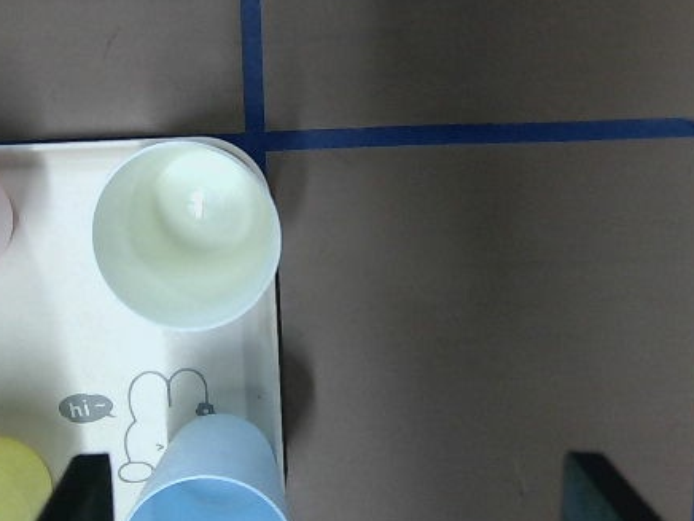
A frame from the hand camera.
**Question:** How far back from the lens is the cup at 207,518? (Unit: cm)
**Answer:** Its depth is about 38.7 centimeters.

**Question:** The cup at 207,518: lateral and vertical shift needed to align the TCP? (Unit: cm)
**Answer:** You'd go 5.6 centimeters to the left and 13.3 centimeters down.

